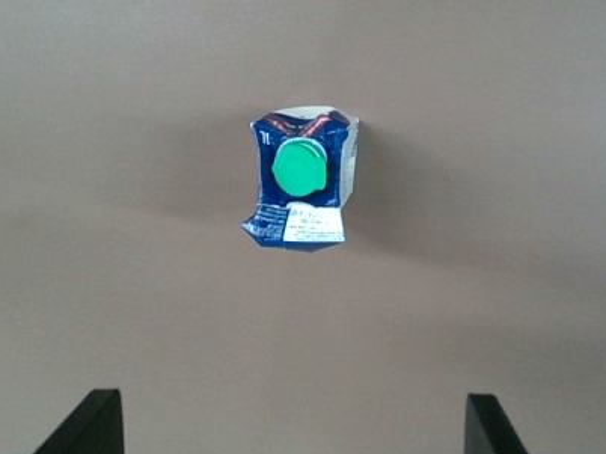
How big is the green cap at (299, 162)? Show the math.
True size ≈ 3.4 cm
Endpoints: (299, 138), (299, 196)
Size in pixels = 196 - 138 = 58 px
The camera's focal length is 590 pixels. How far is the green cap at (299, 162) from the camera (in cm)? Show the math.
Depth = focal length * true size / size in pixels = 590 * 3.4 / 58 = 34.6 cm
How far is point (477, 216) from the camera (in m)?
0.538
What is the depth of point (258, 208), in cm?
34.7
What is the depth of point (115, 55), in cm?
52.9
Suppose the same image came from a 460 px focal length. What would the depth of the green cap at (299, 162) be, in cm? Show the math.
Depth = focal length * true size / size in pixels = 460 * 3.4 / 58 = 27.0 cm
